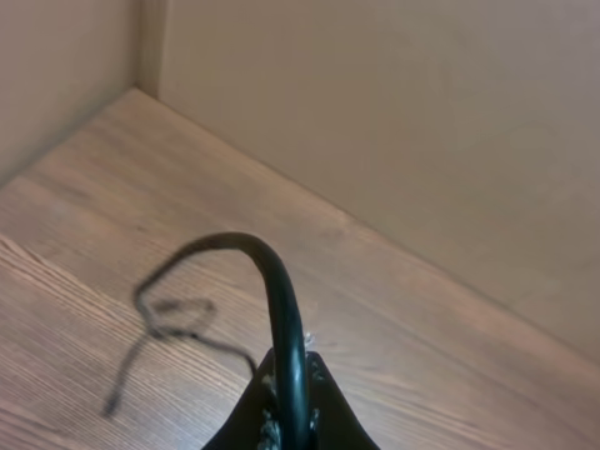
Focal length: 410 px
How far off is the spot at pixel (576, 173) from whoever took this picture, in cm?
57.6 centimeters
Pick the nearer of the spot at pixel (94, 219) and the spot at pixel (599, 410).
The spot at pixel (94, 219)
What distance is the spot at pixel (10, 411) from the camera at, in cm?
48.2 centimeters
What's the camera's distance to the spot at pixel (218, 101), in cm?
76.0 centimeters
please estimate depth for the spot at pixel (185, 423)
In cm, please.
53.5 centimeters
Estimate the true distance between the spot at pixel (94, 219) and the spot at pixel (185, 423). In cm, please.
34.0 centimeters
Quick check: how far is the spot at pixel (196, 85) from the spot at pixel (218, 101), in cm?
4.9 centimeters
